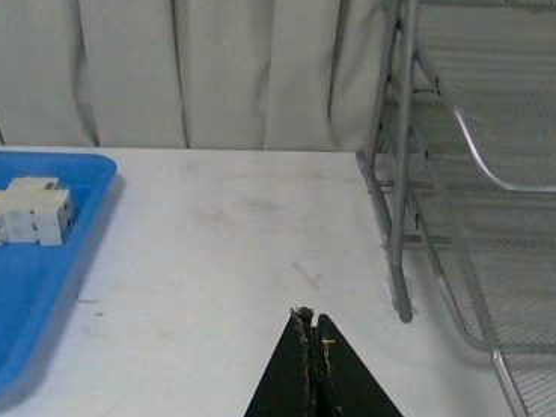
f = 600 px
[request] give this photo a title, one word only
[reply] tabletop
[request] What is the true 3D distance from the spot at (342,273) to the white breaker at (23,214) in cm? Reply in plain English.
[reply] Best guess: 29.2 cm.
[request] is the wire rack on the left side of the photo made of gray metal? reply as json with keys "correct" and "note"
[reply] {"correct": false, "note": "the gray metal wire rack is on the right side, not the left"}
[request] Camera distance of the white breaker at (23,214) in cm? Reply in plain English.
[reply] The camera is 53.2 cm from the white breaker at (23,214).
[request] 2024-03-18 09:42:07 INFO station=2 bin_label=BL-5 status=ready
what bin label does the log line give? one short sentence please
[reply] the bin label in the log is BL-5.
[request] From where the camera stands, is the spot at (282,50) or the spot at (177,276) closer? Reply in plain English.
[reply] That's the spot at (177,276).
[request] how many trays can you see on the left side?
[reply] just one tray
